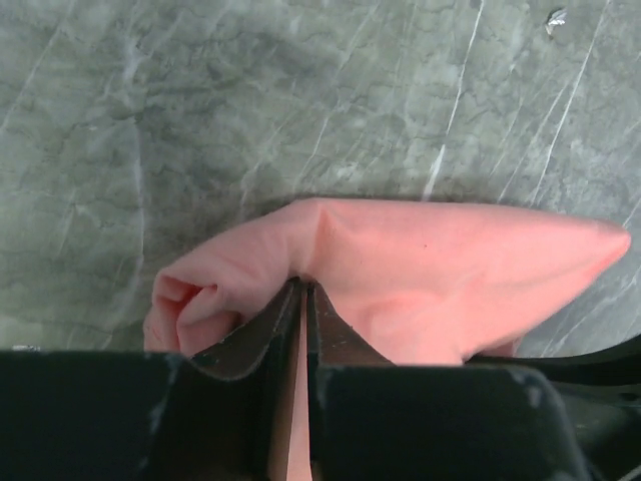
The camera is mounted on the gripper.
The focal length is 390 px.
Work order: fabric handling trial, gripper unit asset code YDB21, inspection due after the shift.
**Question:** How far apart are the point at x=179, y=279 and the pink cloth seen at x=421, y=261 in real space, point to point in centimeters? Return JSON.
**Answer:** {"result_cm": 9.8}

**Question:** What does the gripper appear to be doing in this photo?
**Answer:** It appears to be grasping or handling a piece of soft fabric.

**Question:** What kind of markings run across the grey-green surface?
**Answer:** It has pale streaks and scratch-like lines running across it.

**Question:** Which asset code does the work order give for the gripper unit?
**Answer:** The work order gives the asset code YDB21.

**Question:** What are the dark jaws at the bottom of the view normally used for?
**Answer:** They are normally used for gripping and holding things.

